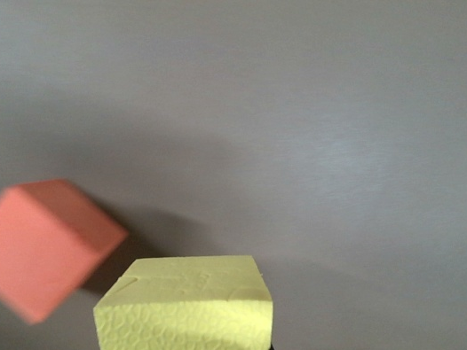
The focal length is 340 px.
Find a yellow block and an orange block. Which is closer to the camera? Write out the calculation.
Yellow block: at (183, 322), depth ≈ 11.8 cm
Orange block: at (43, 237), depth ≈ 19.4 cm
Compare the depths: 11.8 < 19.4
Closer to the camera: yellow block
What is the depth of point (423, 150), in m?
0.235
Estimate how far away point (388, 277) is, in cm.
25.2
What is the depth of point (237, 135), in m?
0.236
